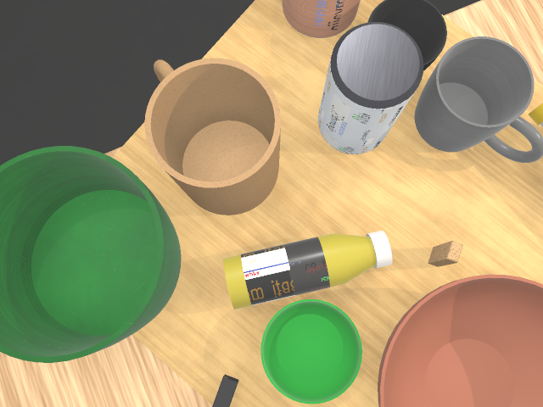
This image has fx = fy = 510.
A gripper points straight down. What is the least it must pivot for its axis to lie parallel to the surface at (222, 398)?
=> about 90°
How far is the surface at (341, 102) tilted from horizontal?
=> about 90°
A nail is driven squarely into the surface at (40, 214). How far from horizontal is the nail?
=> about 6°
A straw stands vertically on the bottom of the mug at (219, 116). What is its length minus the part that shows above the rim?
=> about 113 millimeters
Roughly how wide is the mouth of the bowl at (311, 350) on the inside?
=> about 79 millimeters
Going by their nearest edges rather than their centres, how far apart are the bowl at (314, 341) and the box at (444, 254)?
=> about 87 millimeters
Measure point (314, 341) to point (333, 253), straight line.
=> about 82 millimeters
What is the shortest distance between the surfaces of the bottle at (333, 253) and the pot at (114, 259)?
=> about 37 millimeters
